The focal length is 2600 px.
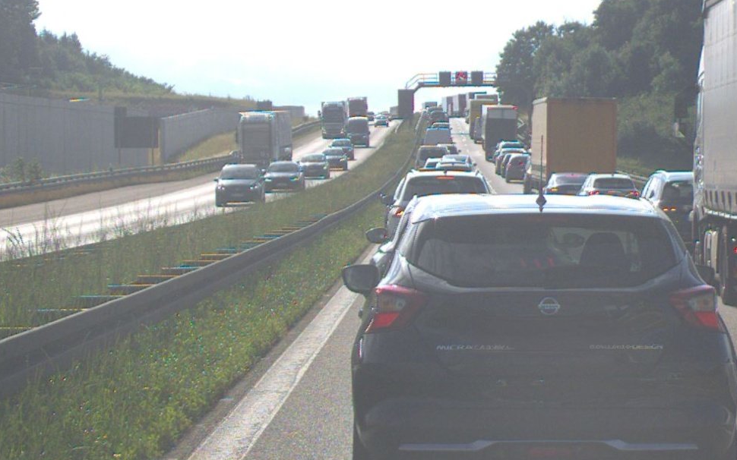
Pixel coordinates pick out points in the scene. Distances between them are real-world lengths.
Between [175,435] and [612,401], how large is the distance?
14.5 ft

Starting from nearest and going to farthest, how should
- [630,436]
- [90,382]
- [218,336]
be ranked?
1. [630,436]
2. [90,382]
3. [218,336]

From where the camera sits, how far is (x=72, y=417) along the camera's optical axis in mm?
13310

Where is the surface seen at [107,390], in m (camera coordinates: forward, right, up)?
(13.31, -1.33, -0.81)

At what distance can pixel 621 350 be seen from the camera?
1113 cm

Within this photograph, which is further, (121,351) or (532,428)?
(121,351)

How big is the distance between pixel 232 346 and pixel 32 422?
27.9 ft

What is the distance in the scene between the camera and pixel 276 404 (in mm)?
17749

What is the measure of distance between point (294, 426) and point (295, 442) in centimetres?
97

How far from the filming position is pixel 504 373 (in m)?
11.2

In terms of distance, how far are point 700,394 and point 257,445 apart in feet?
14.6

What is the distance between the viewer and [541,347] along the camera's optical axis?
1123cm

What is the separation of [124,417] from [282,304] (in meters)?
11.5

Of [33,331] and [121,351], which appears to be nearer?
[33,331]

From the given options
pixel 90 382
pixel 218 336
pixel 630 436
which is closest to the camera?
pixel 630 436

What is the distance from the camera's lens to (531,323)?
1113 centimetres

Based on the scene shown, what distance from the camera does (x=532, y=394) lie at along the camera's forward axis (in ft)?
36.4

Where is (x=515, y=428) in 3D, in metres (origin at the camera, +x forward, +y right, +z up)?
(11.05, 0.63, -0.84)

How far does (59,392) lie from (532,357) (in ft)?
11.7

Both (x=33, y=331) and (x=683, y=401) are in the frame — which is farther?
(x=33, y=331)

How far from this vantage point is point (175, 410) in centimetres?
1553

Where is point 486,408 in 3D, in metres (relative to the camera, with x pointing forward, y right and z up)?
(11.15, 0.51, -0.76)

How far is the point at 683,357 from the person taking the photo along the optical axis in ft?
36.6
